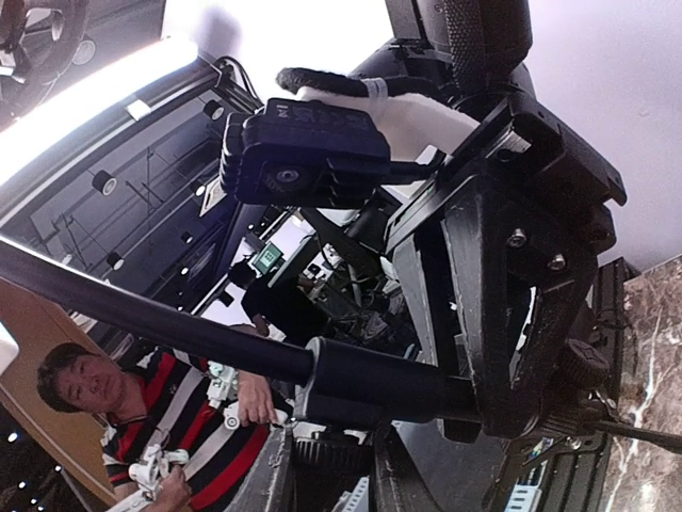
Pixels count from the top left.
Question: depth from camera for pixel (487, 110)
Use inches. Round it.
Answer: around 6 in

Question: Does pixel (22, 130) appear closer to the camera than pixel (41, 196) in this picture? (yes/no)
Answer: yes

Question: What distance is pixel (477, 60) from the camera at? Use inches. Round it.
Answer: around 6 in

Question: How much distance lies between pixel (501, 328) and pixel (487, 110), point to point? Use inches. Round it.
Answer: around 4 in

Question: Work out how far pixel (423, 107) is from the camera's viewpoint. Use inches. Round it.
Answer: around 5 in

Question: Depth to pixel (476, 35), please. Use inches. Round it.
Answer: around 5 in

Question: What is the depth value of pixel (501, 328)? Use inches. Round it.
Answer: around 4 in

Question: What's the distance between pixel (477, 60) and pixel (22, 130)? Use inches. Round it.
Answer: around 20 in

